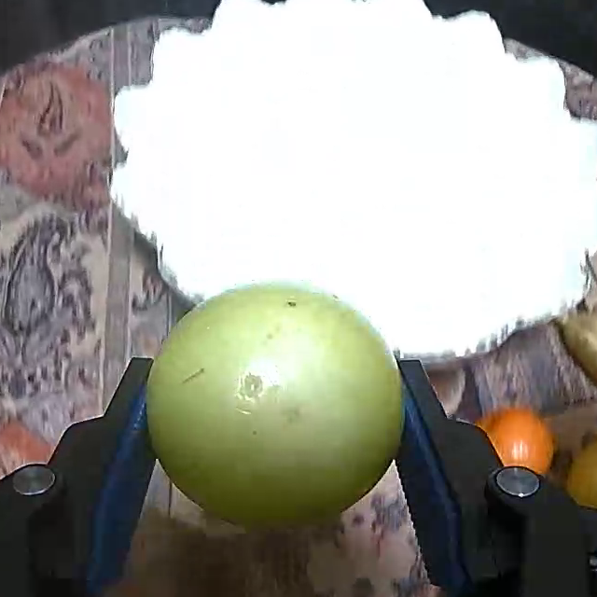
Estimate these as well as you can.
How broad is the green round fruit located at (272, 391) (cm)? 4.3 centimetres.
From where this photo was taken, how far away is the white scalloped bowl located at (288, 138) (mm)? 377 millimetres.
